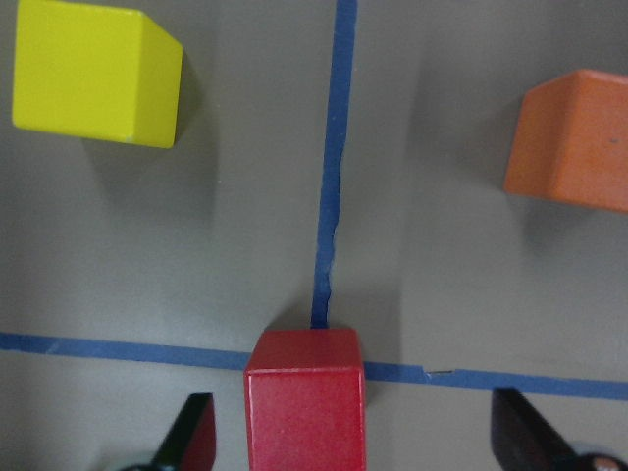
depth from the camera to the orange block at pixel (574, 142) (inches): 7
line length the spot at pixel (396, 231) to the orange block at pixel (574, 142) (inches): 3
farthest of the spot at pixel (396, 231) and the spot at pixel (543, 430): spot at pixel (396, 231)
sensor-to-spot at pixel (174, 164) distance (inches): 9
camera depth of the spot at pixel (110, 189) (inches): 9
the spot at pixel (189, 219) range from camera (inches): 9
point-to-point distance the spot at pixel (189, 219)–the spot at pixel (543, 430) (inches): 7
